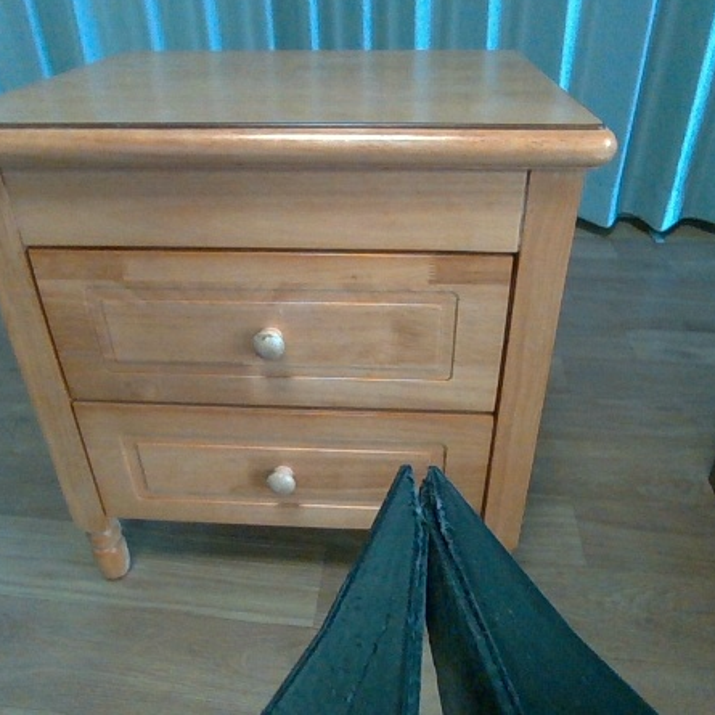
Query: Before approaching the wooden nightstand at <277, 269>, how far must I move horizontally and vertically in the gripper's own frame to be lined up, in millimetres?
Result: left 65; down 127
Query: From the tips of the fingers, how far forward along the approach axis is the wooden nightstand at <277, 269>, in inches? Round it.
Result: 14
